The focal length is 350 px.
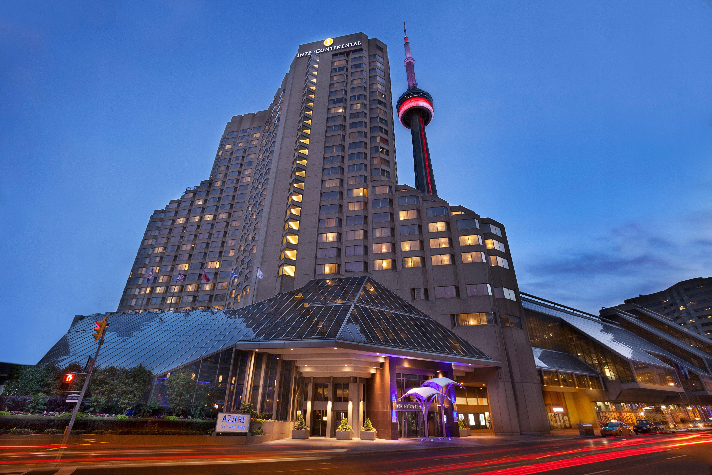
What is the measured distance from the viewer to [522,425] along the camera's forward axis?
48000 mm

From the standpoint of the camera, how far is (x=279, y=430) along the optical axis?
35406mm

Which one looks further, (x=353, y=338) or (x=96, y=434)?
(x=353, y=338)

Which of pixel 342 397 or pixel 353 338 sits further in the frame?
pixel 342 397

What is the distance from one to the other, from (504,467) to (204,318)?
43.2 m

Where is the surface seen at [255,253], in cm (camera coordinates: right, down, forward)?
(-2184, 338, 7569)

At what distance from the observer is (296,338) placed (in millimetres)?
35219

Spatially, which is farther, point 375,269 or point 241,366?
point 375,269

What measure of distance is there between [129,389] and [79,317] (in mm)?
51361

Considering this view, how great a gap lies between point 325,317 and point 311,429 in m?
14.5

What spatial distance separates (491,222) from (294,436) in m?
47.1

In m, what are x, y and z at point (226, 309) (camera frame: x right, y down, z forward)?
(-20.96, 11.64, 56.16)

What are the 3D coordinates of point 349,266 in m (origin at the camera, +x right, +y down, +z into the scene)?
(-1.12, 5.49, 64.75)

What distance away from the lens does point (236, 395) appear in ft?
123

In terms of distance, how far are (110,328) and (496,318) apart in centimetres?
5877

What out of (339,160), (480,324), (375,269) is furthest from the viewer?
(339,160)

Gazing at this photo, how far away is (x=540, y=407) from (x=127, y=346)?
55499 millimetres

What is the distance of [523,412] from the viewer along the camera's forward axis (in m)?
48.6

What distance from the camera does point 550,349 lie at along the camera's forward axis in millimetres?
69500

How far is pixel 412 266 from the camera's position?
61188 millimetres

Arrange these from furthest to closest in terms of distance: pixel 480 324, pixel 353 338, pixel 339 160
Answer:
1. pixel 339 160
2. pixel 480 324
3. pixel 353 338

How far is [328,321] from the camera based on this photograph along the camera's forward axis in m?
38.9

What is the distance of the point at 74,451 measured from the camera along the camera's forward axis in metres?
20.5
